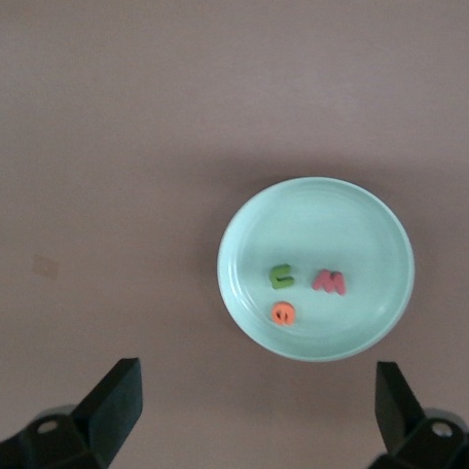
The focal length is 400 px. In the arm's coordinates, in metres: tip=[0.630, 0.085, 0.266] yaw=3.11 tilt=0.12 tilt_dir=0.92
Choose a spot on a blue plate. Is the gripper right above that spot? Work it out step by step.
Blue plate: pixel (312, 224)
Going straight down, the gripper lands at: (292, 228)
Offset right in the picture ≈ 0.020 m
Offset up in the picture ≈ 0.005 m
Picture right, in the arm's axes = (cos(yaw), sin(yaw)) = (cos(3.11), sin(3.11)) = (-1.000, 0.032)
Picture up, in the arm's axes = (-sin(yaw), cos(yaw)) = (-0.032, -1.000)
Move = offset right * picture right + offset up * picture up = 0.020 * (-1.000, 0.032) + 0.005 * (-0.032, -1.000) = (-0.020, -0.004) m
Goal = tip + move = (0.630, 0.085) + (-0.020, -0.004) = (0.610, 0.081) m
Distance to move = sqrt((-0.020)^2 + (-0.004)^2) = 0.02040 m
Lined up (within 0.02 m)? 0.02040 >= 0.02, so no
